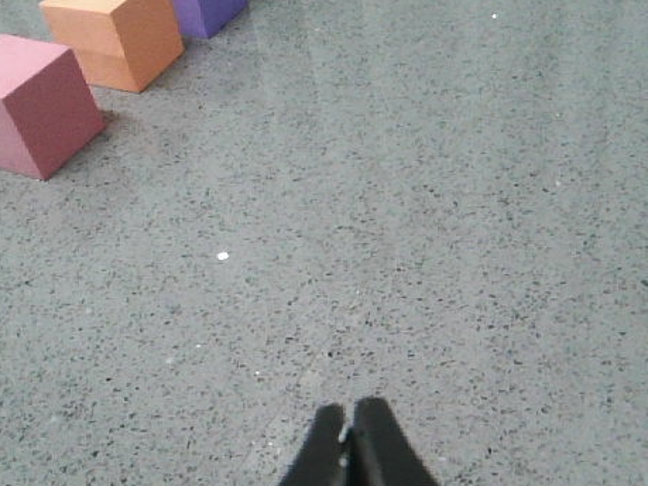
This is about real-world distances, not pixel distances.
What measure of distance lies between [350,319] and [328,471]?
24.4 cm

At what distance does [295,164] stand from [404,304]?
0.130 m

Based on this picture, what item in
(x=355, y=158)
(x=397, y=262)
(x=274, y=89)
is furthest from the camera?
(x=274, y=89)

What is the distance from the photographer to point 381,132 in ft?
1.432

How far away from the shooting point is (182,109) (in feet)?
1.571

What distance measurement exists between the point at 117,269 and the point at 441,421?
7.55 inches

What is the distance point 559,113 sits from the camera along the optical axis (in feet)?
1.408

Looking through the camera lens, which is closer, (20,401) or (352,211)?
(20,401)

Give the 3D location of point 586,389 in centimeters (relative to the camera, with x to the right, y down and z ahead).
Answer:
(11.2, 6.2, 29.1)

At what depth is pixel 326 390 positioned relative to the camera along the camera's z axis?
0.306 m

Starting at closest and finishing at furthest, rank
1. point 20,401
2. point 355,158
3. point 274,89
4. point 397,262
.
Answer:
1. point 20,401
2. point 397,262
3. point 355,158
4. point 274,89

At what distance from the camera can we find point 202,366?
323mm

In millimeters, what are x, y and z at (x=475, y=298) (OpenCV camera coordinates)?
(73, 27, 332)

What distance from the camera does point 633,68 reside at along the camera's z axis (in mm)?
454

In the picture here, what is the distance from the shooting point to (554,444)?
10.83 inches

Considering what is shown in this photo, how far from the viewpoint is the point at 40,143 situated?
42.9 cm

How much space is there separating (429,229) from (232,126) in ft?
0.530

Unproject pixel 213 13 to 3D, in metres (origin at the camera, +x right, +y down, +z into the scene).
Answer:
(-0.084, -0.175, 0.544)

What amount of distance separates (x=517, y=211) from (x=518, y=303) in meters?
0.065

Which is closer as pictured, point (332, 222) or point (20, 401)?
point (20, 401)

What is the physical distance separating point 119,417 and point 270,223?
0.132 meters

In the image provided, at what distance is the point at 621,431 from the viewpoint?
0.276 m

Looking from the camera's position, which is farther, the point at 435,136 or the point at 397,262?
the point at 435,136
